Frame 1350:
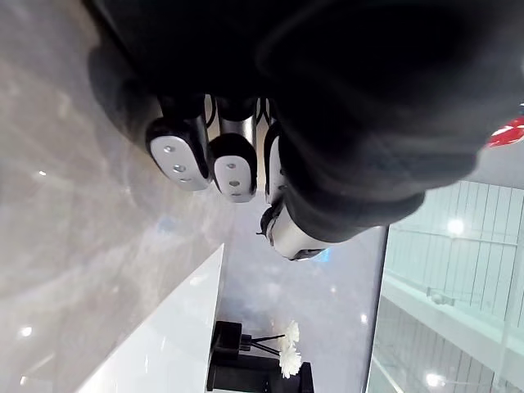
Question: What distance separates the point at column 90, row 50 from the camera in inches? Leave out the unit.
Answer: 2.6

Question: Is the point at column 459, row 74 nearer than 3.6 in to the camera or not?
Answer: yes

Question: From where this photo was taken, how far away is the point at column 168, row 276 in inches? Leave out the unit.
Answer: 6.0

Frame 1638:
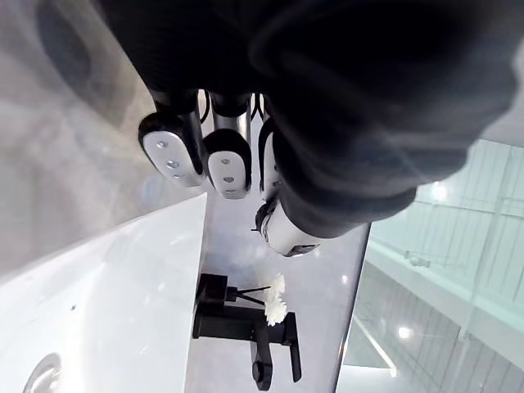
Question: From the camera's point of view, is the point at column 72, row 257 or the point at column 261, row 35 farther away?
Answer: point at column 72, row 257

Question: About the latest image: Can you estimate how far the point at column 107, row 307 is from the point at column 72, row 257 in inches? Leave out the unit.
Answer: 1.9

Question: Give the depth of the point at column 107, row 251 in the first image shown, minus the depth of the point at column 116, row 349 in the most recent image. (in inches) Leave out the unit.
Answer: -2.5

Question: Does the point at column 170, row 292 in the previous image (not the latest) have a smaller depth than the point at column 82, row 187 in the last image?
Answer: no

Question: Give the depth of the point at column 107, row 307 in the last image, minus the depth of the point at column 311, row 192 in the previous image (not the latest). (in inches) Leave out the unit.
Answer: 2.1

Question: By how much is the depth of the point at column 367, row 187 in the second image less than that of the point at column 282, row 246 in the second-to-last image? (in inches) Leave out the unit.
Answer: 1.4

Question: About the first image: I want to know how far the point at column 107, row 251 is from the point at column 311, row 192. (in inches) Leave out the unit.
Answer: 3.0

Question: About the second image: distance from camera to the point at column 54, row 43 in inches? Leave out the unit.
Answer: 3.0

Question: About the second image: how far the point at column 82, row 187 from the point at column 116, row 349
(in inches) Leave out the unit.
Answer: 4.3

